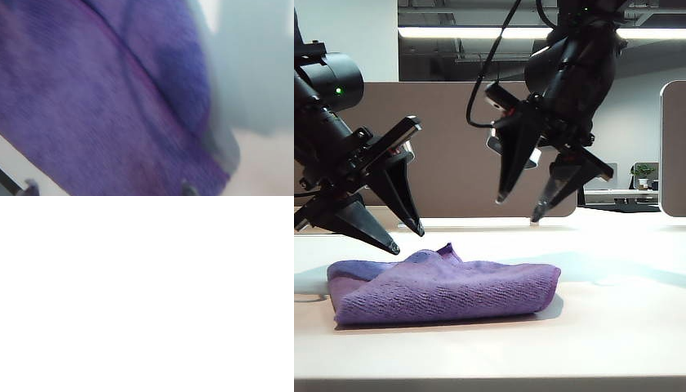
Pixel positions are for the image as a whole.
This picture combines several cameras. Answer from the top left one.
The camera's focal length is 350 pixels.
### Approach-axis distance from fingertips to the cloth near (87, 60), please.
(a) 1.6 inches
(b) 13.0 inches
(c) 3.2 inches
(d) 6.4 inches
c

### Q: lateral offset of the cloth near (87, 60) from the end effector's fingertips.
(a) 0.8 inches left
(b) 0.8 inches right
a

